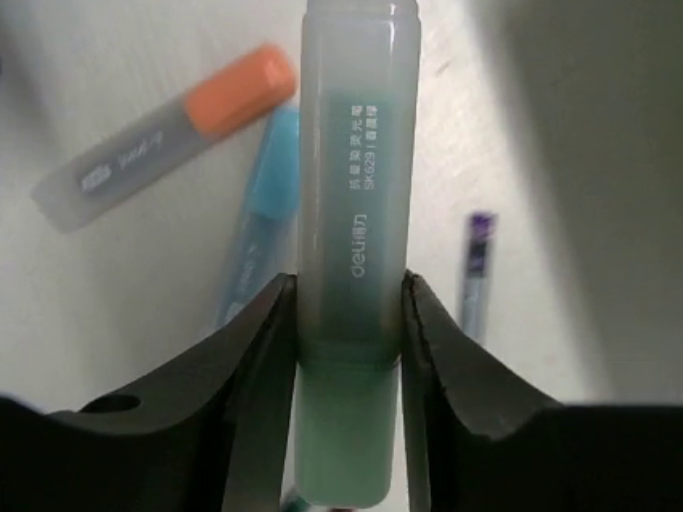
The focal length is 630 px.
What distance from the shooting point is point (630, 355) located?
0.960 feet

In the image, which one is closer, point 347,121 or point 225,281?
point 347,121

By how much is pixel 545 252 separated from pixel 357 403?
0.17m

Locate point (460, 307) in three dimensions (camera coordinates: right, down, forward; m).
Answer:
(0.054, 0.023, 0.286)

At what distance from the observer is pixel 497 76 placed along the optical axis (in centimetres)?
26.9

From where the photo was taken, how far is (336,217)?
13.2cm

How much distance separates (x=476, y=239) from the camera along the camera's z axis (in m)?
0.28

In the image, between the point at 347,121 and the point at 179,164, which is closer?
the point at 347,121

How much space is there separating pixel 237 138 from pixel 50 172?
80mm

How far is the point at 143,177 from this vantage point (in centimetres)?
27.1

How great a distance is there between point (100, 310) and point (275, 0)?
154 mm

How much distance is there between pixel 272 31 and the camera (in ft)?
0.87

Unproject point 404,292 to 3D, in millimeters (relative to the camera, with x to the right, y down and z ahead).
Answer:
(14, 8, 136)

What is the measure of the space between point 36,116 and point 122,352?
10.8 cm

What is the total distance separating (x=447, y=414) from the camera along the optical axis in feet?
0.23

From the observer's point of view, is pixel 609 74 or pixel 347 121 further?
pixel 609 74

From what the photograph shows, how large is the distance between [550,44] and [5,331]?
270 mm

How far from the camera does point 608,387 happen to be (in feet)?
0.97

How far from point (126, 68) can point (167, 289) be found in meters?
0.10

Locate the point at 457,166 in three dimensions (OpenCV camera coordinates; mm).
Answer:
(51, -40, 276)

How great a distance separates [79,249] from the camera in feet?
0.91
